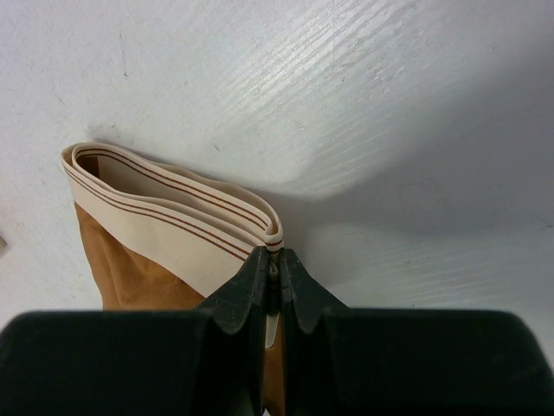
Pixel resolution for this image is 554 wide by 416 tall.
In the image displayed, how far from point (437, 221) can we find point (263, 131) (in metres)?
0.083

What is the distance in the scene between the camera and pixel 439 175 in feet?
0.427

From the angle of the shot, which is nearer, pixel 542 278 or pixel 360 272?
pixel 542 278

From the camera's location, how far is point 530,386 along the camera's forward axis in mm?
29

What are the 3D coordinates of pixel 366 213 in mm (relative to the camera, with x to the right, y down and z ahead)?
(40, 3, 151)

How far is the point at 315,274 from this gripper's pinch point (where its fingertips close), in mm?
42

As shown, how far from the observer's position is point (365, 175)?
0.143 metres

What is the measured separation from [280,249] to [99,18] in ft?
0.455

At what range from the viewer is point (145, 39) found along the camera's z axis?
155mm

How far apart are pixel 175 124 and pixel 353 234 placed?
0.339ft

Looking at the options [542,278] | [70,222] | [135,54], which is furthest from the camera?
[70,222]

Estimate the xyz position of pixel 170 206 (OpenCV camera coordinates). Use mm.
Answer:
(-55, 0, 179)

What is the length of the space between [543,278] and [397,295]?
5.8 centimetres

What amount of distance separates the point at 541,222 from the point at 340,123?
8.2cm

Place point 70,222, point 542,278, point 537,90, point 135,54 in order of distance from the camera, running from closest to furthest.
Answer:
point 537,90 < point 542,278 < point 135,54 < point 70,222

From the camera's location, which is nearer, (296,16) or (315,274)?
(296,16)

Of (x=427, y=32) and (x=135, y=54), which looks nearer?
(x=427, y=32)

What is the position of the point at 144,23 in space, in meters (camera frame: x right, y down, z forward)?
(-0.059, -0.082, 0.152)

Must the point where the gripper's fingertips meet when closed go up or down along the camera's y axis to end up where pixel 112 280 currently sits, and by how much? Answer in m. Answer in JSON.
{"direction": "down", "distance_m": 0.029}

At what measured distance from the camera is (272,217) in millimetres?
158

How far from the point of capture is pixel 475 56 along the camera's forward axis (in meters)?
0.108

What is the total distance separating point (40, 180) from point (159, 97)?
0.475 feet

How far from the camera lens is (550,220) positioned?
0.398 feet

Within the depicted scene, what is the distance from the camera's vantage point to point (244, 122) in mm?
155

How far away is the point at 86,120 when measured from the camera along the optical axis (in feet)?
0.646

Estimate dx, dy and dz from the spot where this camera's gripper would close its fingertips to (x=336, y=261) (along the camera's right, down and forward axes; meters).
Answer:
(0.033, 0.008, 0.021)

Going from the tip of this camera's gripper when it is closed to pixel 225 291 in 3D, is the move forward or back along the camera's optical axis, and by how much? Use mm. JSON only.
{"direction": "back", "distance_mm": 57}
